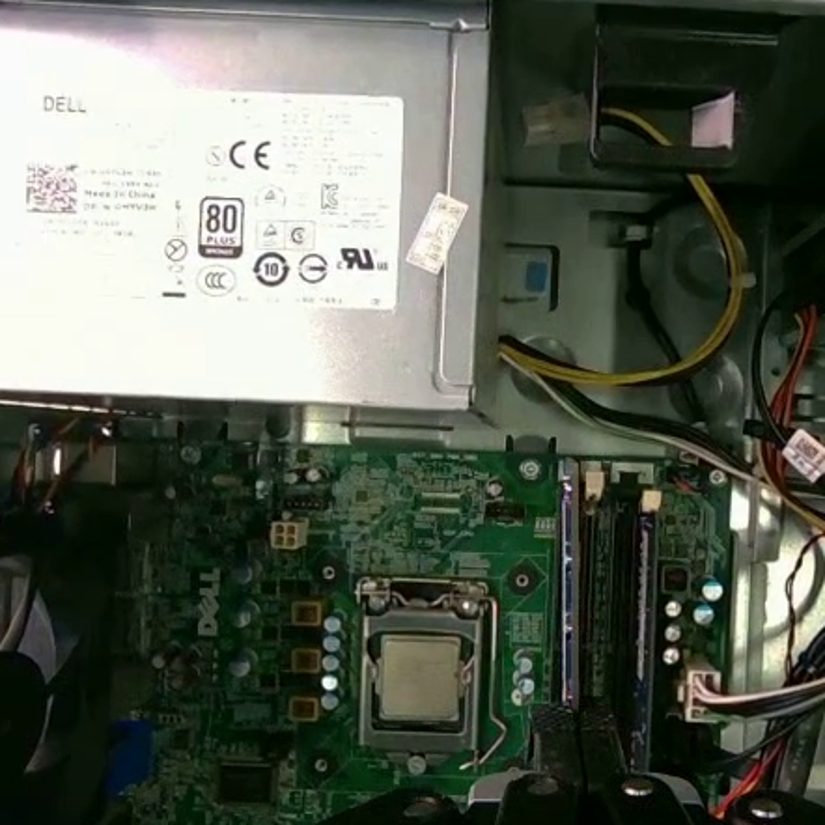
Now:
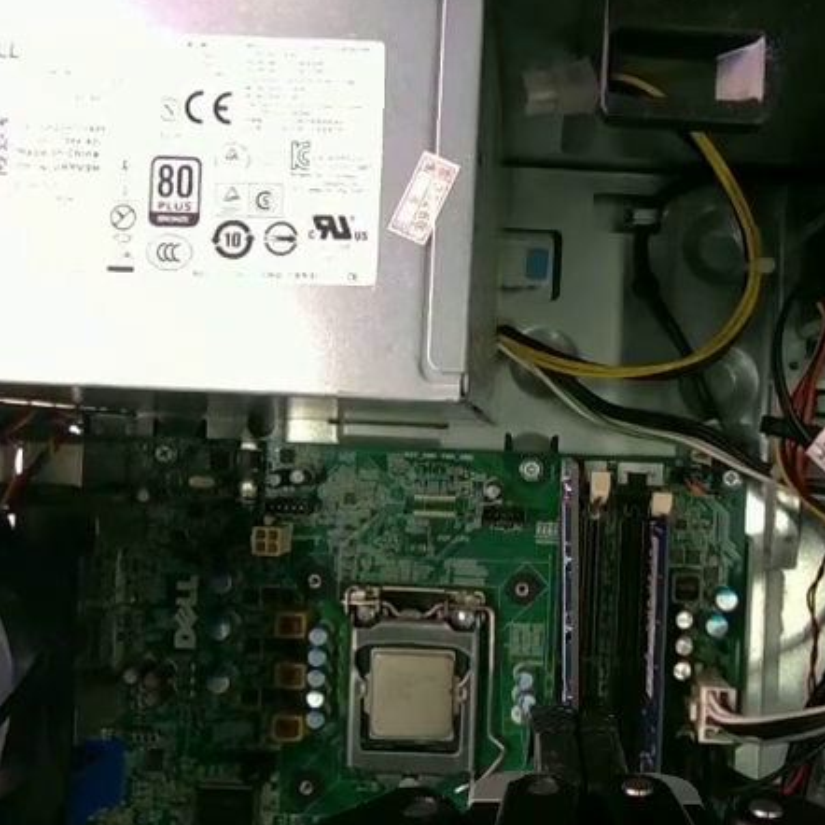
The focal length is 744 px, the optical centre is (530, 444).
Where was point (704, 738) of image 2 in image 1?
[691, 717]
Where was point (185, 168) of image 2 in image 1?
[230, 208]
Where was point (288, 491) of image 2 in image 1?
[304, 489]
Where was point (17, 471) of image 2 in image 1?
[56, 470]
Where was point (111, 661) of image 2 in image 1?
[139, 648]
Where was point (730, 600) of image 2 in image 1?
[716, 590]
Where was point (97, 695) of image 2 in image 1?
[130, 677]
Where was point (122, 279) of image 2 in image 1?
[175, 303]
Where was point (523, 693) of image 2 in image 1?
[523, 677]
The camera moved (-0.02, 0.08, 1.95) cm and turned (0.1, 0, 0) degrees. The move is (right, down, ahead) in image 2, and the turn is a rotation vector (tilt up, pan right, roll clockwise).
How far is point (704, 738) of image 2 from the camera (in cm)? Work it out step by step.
Match in image 1: (691, 717)
Lens distortion: small
Corrected for the turn = (691, 717) rotated by (-0.1, 0, 0) degrees = (691, 718)
Parallax in y = 718 - 738 = -20 px
Pixels from centre = 718 - 444 = 274 px
Depth = (focal length * move down - pixels from centre * move ahead) / parallax = (744 * 0.08 - 274 * 1.95) / (-20) = (59.52 - 534.3) / (-20) = -474.78 / (-20) = 23.7 cm
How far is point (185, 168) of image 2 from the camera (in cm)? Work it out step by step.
Match in image 1: (230, 208)
Lens distortion: small
Corrected for the turn = (230, 208) rotated by (-0.1, 0, 0) degrees = (230, 209)
Parallax in x = 230 - 185 = 45 px
Pixels from centre = 230 - 530 = -300 px
Depth = (focal length * move right - pixels from centre * move ahead) / parallax = (744 * (-0.02) - (-300) * 1.95) / 45 = (-14.88 - (-585)) / 45 = 570.12 / 45 = 12.7 cm
